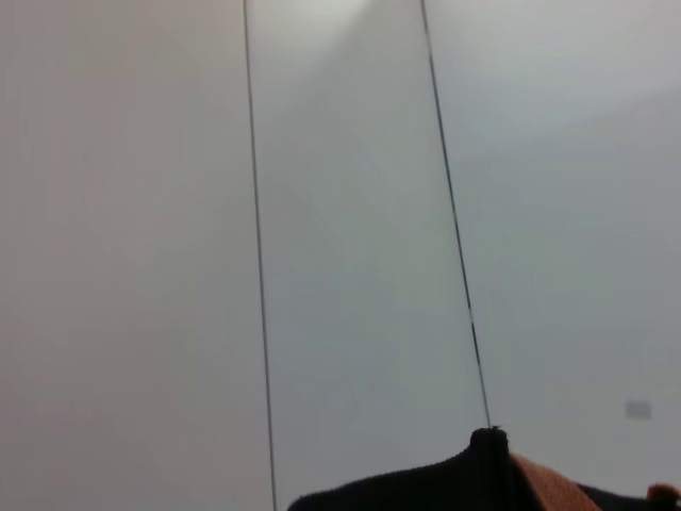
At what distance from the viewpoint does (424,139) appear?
1141 mm

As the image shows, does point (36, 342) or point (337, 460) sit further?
point (337, 460)

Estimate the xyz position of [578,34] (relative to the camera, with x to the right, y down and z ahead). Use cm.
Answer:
(39.9, -36.5, 106.7)

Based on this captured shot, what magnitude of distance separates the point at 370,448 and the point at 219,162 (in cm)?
39.9

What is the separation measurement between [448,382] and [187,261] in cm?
49.5

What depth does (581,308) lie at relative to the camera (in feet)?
3.205

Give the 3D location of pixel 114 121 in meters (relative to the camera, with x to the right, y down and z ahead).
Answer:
(-0.216, -0.135, 0.645)

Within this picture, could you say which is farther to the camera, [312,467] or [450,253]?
[450,253]

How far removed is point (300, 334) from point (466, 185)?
1.669 feet

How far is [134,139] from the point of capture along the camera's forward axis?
65.9 cm

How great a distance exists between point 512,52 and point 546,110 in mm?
137

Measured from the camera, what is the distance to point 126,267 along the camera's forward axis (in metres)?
0.613

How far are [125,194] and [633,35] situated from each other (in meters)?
0.814

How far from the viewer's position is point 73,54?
0.629 meters

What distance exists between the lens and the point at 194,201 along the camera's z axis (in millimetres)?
701

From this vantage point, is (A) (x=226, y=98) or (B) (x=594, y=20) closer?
(A) (x=226, y=98)

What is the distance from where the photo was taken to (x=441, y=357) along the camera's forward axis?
99.9cm

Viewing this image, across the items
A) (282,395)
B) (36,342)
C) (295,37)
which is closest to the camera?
(36,342)

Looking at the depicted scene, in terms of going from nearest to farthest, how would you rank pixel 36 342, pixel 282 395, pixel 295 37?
pixel 36 342 < pixel 282 395 < pixel 295 37

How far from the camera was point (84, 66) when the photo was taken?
63.6cm

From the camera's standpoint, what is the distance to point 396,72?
1.129 m

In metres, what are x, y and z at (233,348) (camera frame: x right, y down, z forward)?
(-0.106, 0.096, 0.689)

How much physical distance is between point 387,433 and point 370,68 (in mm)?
583
